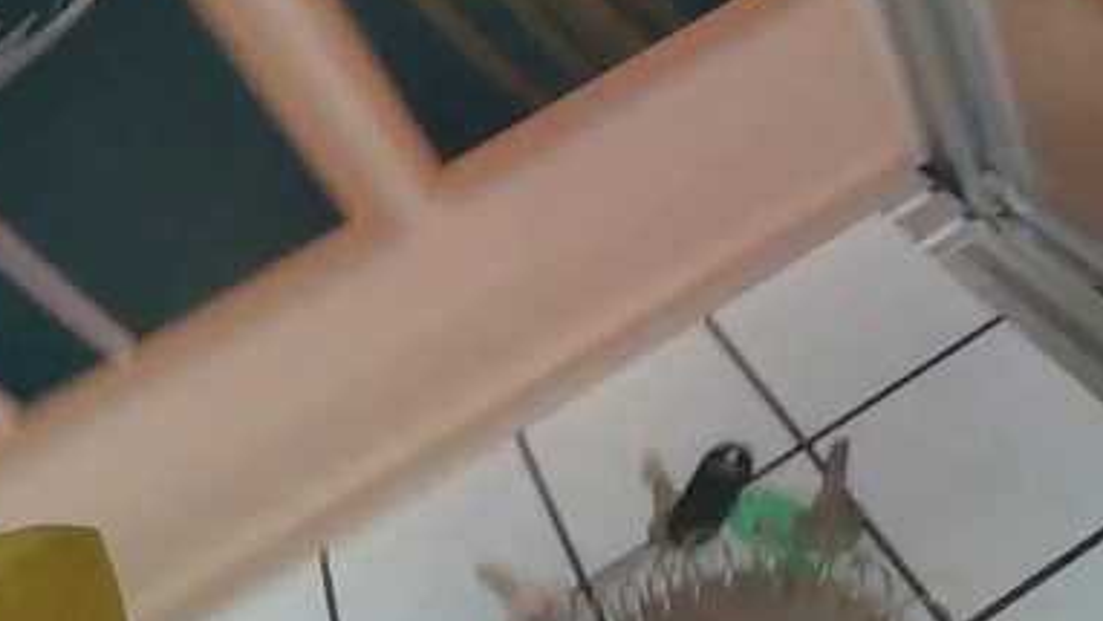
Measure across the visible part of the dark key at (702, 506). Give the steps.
Actual size ≈ 4.6 cm
Opposite edges: (680, 544), (740, 446)
Apparent size = √((740 - 680)² + (544 - 446)²) = 115 px
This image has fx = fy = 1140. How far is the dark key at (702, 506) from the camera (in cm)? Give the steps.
Depth = focal length × actual size / apparent size = 1140 × 4.6 / 115 = 45.6 cm
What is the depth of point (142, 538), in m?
0.512
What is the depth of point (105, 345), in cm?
47.2
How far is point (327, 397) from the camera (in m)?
0.518
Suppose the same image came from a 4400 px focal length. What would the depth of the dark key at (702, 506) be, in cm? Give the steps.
Depth = focal length × actual size / apparent size = 4400 × 4.6 / 115 = 176.0 cm
